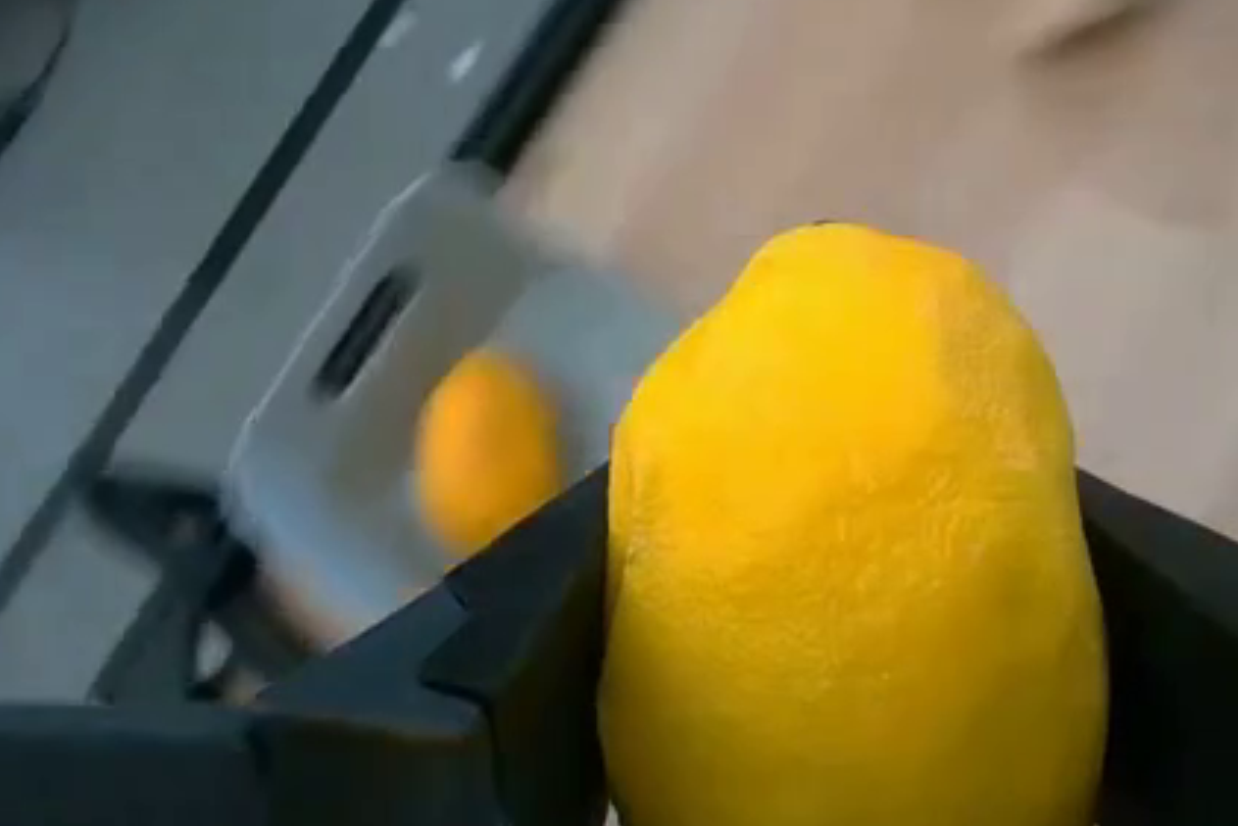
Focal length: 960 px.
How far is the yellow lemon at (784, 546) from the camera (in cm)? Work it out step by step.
Physical size ≈ 3.9 cm
Edge pixels: (607, 546), (1086, 546)
Size in pixels = 1086 - 607 = 479 px
Depth = focal length * physical size / size in pixels = 960 * 3.9 / 479 = 7.8 cm
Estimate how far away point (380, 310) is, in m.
0.34
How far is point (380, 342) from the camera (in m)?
0.35
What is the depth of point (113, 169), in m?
1.76
